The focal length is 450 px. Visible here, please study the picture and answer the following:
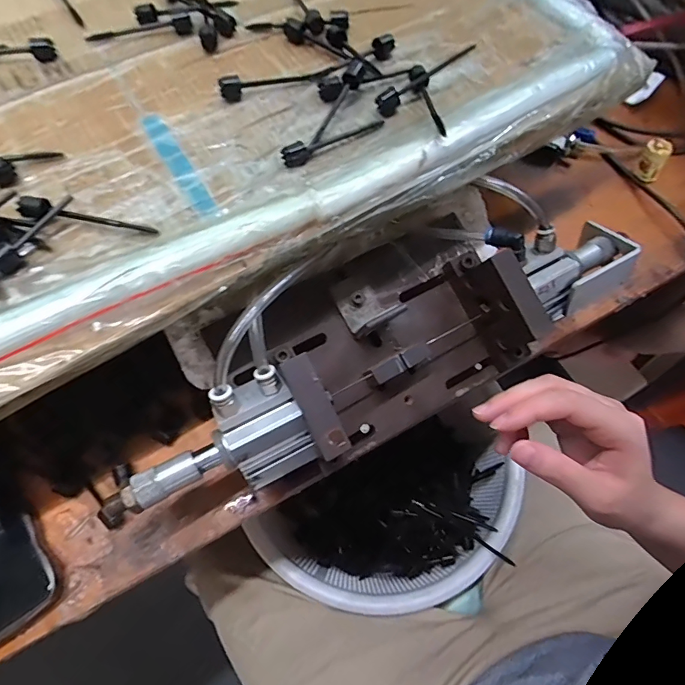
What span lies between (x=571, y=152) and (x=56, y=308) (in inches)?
21.44

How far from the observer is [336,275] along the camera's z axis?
1.255 ft

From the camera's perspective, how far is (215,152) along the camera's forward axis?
336 millimetres

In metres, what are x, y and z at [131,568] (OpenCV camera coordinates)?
(-0.159, 0.170, 0.342)

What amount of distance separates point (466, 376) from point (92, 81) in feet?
1.268

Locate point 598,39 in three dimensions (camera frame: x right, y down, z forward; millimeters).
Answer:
(220, -260, 390)

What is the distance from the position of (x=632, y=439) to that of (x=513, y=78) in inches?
11.77

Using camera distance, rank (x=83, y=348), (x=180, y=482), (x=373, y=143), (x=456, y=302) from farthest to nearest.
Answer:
(x=456, y=302) > (x=373, y=143) > (x=180, y=482) > (x=83, y=348)

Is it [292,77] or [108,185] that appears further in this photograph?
[292,77]

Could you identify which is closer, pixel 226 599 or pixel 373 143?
pixel 373 143

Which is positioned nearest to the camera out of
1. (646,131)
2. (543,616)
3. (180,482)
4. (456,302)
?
(180,482)

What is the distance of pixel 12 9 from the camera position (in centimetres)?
40.2

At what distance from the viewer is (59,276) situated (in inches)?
10.96

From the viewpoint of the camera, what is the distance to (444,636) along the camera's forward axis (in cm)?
46.2

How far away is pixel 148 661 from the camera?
987 millimetres

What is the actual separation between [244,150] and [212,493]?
0.267m

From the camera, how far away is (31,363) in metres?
0.260

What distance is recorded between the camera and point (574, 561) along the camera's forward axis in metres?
0.484

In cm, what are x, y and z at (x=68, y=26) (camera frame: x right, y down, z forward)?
(-23.3, -26.9, 38.7)

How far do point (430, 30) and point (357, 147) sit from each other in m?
0.162

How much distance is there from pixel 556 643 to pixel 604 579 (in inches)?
4.24

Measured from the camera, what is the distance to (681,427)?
3.491 ft

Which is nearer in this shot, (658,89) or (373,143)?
(373,143)
